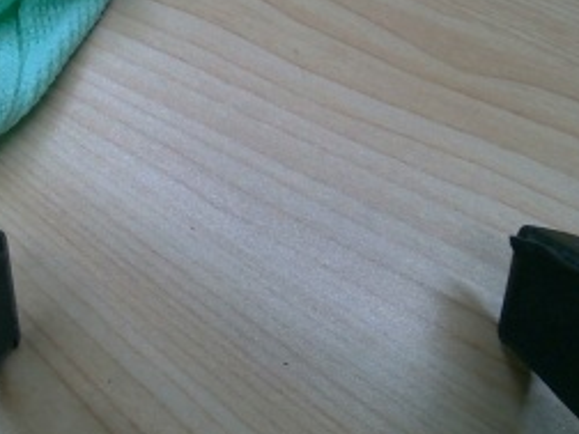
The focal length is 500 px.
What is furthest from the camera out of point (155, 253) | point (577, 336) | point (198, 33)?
point (198, 33)

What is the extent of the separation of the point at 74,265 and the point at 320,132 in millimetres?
64

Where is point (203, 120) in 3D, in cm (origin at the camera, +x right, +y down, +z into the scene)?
(-2.1, -2.3, 11.7)

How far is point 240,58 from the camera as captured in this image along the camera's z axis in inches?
5.01

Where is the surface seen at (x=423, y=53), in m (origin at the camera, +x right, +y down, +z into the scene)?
(0.034, -0.042, 0.135)

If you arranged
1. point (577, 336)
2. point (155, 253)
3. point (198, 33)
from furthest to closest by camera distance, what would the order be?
point (198, 33), point (155, 253), point (577, 336)

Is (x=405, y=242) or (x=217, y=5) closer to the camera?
(x=405, y=242)

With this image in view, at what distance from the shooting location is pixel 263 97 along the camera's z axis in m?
0.123

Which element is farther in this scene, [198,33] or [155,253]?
[198,33]

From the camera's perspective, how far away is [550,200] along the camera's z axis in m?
0.121

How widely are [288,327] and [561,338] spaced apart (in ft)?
0.146

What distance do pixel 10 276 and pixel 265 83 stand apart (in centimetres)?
7.6

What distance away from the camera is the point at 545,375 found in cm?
8.3

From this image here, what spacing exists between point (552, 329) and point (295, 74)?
0.260ft

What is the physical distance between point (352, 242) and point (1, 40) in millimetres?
95

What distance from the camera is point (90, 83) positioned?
4.65 inches

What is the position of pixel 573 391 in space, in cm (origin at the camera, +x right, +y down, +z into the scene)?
(4.0, 2.5, 7.9)

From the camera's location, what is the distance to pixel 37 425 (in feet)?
0.277

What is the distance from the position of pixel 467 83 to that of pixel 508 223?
39 millimetres

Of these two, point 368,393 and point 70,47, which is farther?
point 70,47

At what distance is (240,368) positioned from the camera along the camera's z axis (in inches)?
3.72

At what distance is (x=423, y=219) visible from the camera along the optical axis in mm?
114

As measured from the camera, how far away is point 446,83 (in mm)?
132
